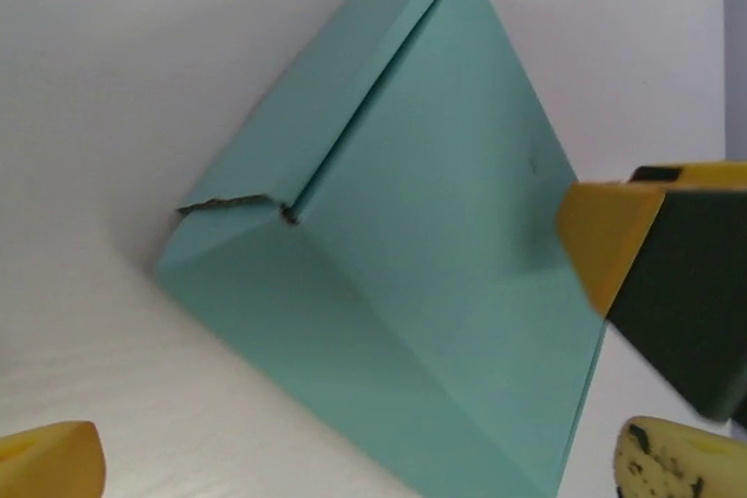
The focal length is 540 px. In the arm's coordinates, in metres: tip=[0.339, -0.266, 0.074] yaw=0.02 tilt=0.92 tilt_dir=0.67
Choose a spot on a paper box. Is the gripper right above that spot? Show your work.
Paper box: pixel (425, 275)
Going straight down, the gripper lands at: (184, 391)
Offset right in the image ≈ 0.038 m
Offset up in the image ≈ 0.029 m
Image right, in the arm's axes = (cos(yaw), sin(yaw)) = (cos(0.02), sin(0.02)) = (1.000, 0.020)
Image up, in the arm's axes = (-sin(yaw), cos(yaw)) = (-0.020, 1.000)
Move = offset right × image right + offset up × image up = 0.038 × (1.000, 0.020) + 0.029 × (-0.020, 1.000) = (0.037, 0.030) m
New position = tip + move = (0.339, -0.266) + (0.037, 0.030) = (0.376, -0.236) m
Distance to move = √(0.037² + 0.030²) = 0.048 m
Lined up (within 0.02 m)? 0.048 ≥ 0.02, so no
